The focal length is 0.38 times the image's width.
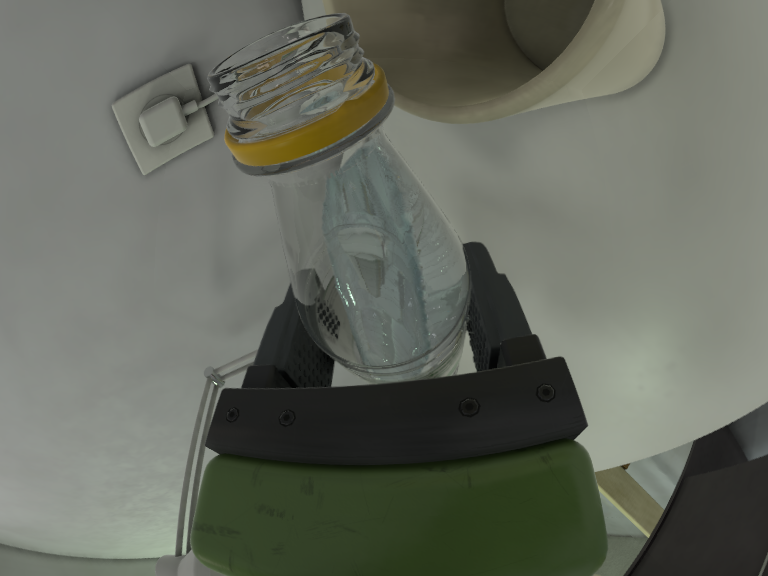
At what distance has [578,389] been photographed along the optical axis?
7.26 inches

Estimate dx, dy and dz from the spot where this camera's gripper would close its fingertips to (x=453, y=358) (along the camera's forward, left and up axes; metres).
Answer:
(-0.017, -0.024, -0.028)

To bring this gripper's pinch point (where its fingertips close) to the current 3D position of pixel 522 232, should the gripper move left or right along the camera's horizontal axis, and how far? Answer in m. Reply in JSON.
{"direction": "right", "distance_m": 0.082}

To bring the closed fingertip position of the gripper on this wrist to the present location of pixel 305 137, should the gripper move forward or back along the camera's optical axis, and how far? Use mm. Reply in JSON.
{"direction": "back", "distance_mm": 96}

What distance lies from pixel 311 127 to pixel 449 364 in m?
0.104

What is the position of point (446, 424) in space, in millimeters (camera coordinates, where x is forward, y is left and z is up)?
(56, -13, -29)

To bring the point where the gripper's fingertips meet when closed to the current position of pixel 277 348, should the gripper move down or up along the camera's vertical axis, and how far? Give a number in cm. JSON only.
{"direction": "down", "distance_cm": 2.0}

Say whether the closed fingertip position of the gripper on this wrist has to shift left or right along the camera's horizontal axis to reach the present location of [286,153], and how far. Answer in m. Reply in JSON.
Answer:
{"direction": "left", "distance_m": 0.018}

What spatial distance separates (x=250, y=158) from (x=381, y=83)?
0.076 ft

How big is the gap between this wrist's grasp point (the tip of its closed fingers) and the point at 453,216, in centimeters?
11.0

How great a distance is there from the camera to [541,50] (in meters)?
0.084

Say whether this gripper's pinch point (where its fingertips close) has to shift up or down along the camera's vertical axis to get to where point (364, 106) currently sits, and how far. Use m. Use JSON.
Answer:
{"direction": "up", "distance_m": 0.026}

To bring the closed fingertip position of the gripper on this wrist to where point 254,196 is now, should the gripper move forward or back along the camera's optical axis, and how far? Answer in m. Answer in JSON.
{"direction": "forward", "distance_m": 0.183}

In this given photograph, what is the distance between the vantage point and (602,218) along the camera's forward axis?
11.5 cm

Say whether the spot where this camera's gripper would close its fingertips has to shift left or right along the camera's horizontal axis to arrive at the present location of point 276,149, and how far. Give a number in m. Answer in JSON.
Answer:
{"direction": "left", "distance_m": 0.019}

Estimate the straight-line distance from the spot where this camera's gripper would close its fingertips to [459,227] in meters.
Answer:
0.109

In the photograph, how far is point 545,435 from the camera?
4.8cm

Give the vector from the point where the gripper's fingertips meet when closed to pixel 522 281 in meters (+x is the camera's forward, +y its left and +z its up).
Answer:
(0.056, -0.092, 0.005)

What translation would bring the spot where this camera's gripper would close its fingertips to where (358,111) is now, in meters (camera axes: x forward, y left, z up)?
(-0.095, 0.008, 0.025)
